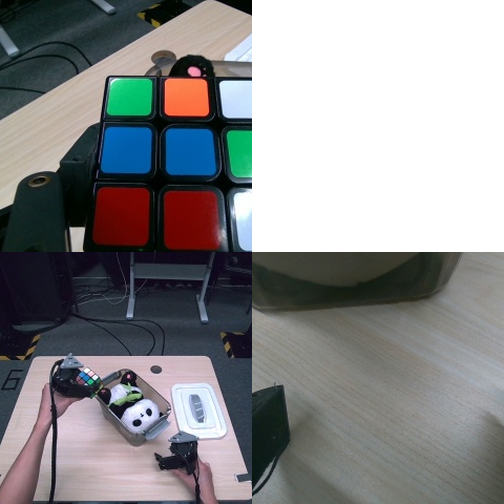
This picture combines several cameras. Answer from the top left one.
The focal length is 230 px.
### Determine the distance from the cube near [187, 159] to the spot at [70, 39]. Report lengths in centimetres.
Looks like 175.9cm.

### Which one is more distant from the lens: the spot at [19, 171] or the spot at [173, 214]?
The spot at [19, 171] sits farther back.

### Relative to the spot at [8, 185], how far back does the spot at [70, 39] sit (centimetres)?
133.1cm more distance.

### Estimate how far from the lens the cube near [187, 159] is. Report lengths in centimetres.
7.5cm.

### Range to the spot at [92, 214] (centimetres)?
That's 7.2cm.

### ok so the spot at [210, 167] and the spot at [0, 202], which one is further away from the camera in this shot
The more distant is the spot at [0, 202].

